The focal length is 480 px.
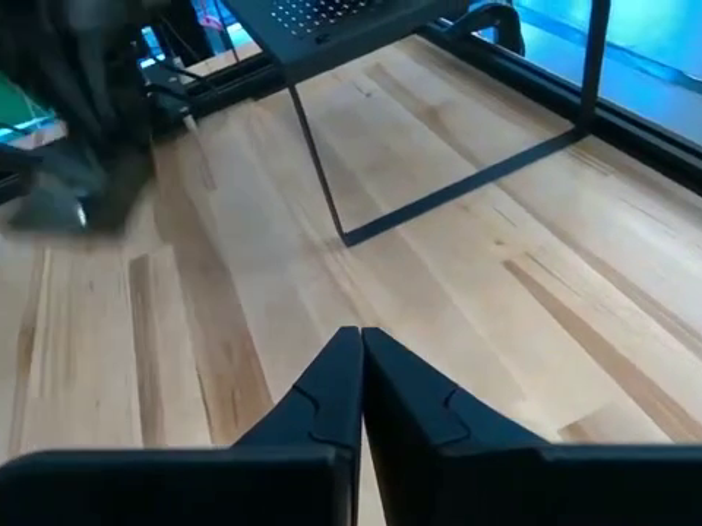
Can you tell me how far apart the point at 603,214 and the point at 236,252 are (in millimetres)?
279

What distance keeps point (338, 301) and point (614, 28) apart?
8.003 ft

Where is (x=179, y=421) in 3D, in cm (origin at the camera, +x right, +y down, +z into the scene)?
(-11.0, 10.2, 29.7)

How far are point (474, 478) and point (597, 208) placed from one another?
34.5 cm

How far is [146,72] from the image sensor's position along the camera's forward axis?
576 millimetres

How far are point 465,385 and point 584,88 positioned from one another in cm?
25.9

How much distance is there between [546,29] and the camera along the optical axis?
7.621 feet

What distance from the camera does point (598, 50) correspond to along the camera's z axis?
35.5 cm

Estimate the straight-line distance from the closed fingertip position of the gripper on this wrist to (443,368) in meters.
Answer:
0.189

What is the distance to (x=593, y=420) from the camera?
0.249m

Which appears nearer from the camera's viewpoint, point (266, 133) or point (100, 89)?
point (100, 89)

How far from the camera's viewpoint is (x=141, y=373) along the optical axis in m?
0.331

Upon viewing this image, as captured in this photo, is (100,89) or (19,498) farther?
(100,89)

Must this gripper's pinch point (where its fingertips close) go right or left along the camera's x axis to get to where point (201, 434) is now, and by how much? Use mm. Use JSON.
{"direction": "left", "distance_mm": 96}

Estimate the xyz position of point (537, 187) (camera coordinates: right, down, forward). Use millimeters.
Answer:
(142, -58, 373)

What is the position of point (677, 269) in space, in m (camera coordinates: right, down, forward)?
(0.197, 0.004, 0.298)

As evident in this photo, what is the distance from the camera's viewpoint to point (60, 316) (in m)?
0.391

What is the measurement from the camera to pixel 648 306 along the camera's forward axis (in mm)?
287

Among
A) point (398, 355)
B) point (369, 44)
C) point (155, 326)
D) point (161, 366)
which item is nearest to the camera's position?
point (398, 355)

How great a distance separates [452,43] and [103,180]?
419 mm

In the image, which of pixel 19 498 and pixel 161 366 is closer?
pixel 19 498

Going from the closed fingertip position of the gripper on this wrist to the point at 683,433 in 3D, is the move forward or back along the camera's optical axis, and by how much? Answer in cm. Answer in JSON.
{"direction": "forward", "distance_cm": 12.7}

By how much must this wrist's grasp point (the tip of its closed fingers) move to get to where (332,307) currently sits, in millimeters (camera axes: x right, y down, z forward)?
(-17, 13, 226)

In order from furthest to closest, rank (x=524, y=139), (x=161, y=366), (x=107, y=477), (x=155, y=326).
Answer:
(x=524, y=139) → (x=155, y=326) → (x=161, y=366) → (x=107, y=477)

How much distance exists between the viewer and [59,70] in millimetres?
272

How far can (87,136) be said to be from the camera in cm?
29.1

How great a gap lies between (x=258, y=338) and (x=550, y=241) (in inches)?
8.37
